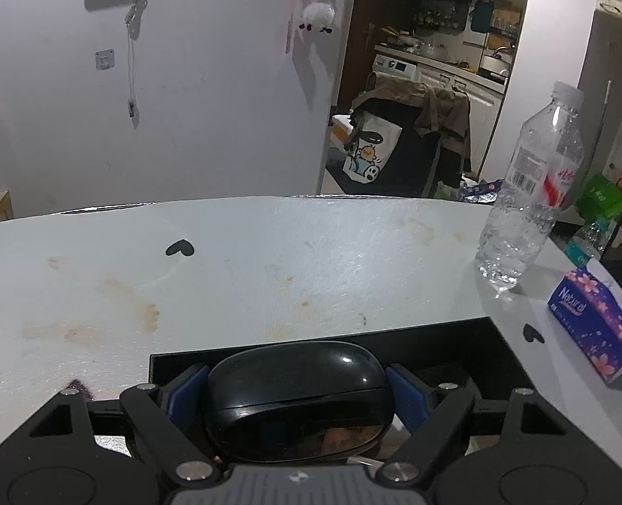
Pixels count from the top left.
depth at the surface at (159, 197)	99.9 cm.
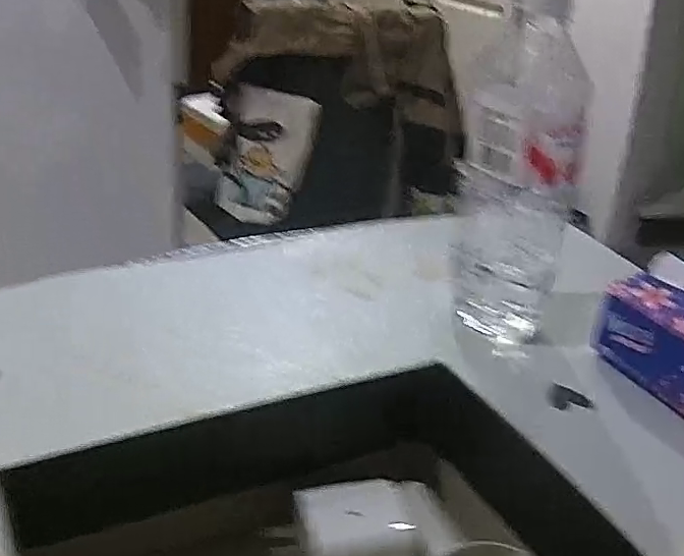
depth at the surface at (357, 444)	32.1 cm.
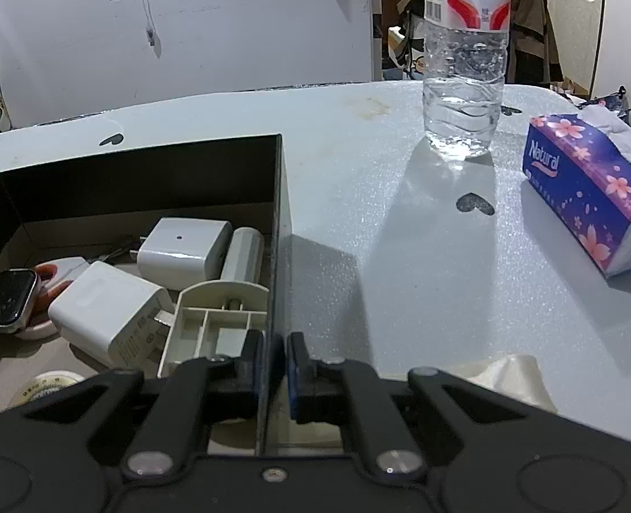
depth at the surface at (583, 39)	137.5 cm.
